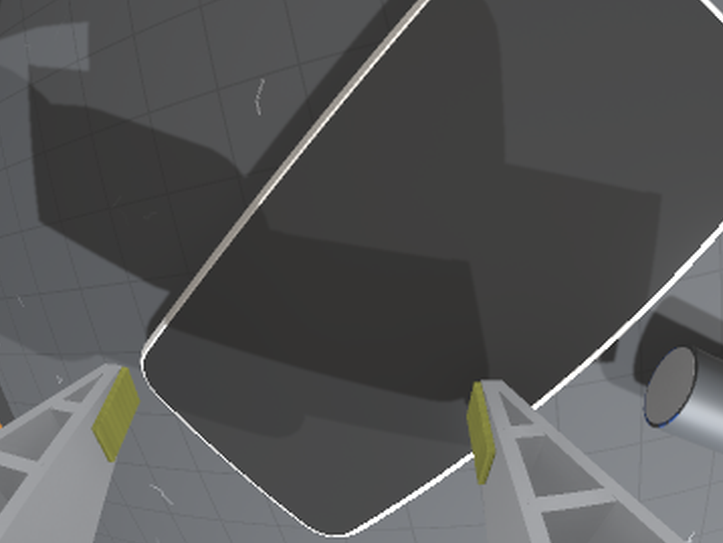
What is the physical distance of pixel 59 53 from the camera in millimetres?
112

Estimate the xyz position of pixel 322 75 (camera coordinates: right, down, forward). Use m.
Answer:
(-0.008, -0.039, 0.098)

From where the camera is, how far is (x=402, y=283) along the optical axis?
0.325 feet

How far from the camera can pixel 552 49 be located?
80 millimetres

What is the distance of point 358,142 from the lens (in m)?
0.09

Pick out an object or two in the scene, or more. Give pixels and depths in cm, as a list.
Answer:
- phone (471,212): 9.2 cm

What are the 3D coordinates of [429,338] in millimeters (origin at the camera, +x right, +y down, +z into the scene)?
(13, 13, 101)

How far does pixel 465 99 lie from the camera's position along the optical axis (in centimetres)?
8.6

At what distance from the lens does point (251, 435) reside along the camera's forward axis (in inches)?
4.72

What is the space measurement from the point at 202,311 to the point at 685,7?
116 millimetres

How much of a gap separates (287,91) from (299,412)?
70 mm

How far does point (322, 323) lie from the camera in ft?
0.35

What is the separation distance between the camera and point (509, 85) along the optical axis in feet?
0.27
